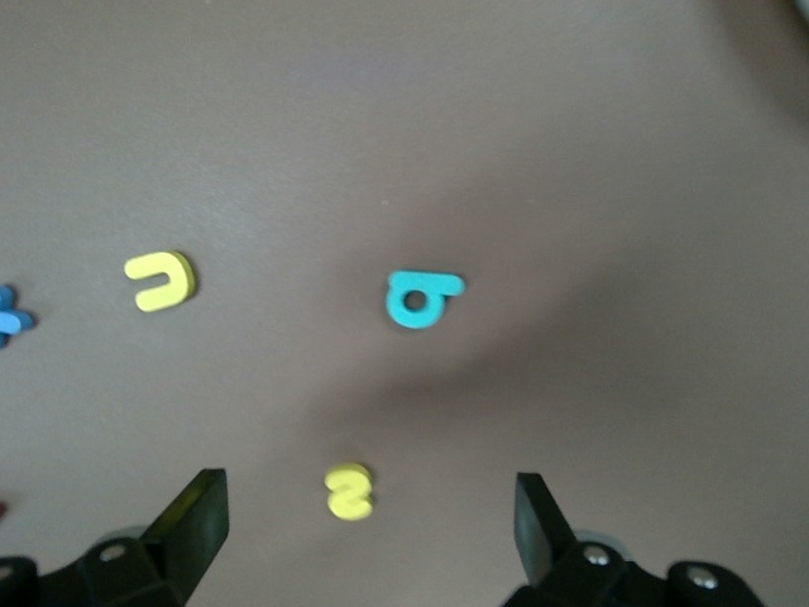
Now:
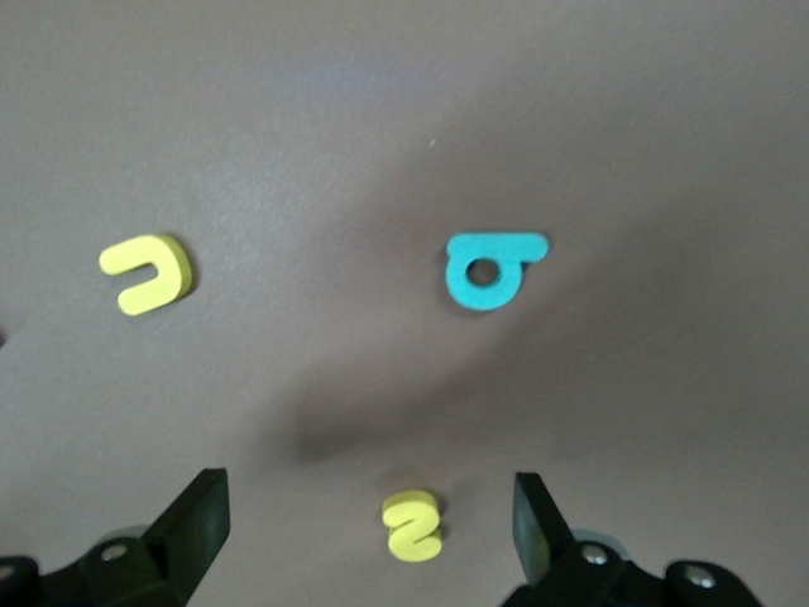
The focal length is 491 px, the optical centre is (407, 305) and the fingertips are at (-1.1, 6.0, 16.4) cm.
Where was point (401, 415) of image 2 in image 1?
[346, 404]
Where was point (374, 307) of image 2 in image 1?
[332, 320]
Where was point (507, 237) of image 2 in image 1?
[433, 276]
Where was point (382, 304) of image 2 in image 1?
[338, 317]
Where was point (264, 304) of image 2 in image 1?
[249, 311]
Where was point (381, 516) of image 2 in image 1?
[324, 481]
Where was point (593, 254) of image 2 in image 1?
[497, 294]
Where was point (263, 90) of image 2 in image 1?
[262, 152]
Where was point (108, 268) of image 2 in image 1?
[130, 274]
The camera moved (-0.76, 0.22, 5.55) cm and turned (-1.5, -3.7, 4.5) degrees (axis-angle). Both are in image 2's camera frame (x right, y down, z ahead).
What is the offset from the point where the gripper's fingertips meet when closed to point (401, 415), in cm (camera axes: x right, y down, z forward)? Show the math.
Same point in image 1: (346, 404)
Lens distortion: small
Corrected for the turn = (346, 404) rotated by (1.5, 3.7, -4.5) degrees = (386, 393)
Parallax in y = 393 - 415 = -22 px
Pixels from centre = 393 - 305 = 88 px
Depth = (focal length · move down - pixels from centre · move ahead) / parallax = (491 · 0.22 - 88 · 5.55) / (-22) = (108.02 - 488.4) / (-22) = -380.38 / (-22) = 17.3 cm
Right of the camera = (x - centre x) · depth / focal length = (401 - 407) · 17.3 / 491 = -0.2 cm
Down from the camera = (y - centre y) · depth / focal length = (415 - 305) · 17.3 / 491 = 3.9 cm
Offset = (right, down, depth) - fingertips = (-0.2, 3.9, 17.3) - (-1.1, 6.0, 16.4) = (0.9, -2.1, 0.9) cm
Between the fingers? no
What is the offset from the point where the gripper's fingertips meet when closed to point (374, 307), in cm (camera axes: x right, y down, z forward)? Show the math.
Same point in image 1: (332, 320)
Lens distortion: small
Corrected for the turn = (332, 320) rotated by (1.5, 3.7, -4.5) degrees = (365, 312)
Parallax in x = 365 - 374 = -9 px, too small to triangulate
Depth by eye ≈ 16.8 cm
Right of the camera = (x - centre x) · depth / focal length = (374 - 407) · 16.8 / 491 = -1.1 cm
Down from the camera = (y - centre y) · depth / focal length = (307 - 305) · 16.8 / 491 = 0.1 cm
Offset = (right, down, depth) - fingertips = (-1.1, 0.1, 16.8) - (-1.1, 6.0, 16.4) = (0.0, -5.9, 0.4) cm
Between the fingers? no
